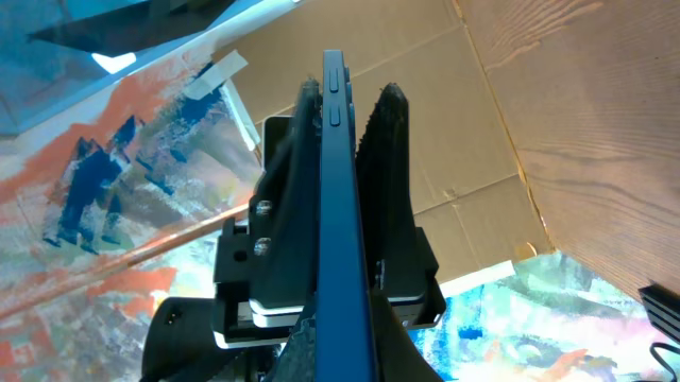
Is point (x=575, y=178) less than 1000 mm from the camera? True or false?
True
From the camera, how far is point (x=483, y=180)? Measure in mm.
852 mm
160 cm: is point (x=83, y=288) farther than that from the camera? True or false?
False
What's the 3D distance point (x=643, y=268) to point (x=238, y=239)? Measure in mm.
599 mm
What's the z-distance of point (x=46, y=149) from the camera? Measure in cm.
96.9 cm
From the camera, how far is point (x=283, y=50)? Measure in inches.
33.9 in
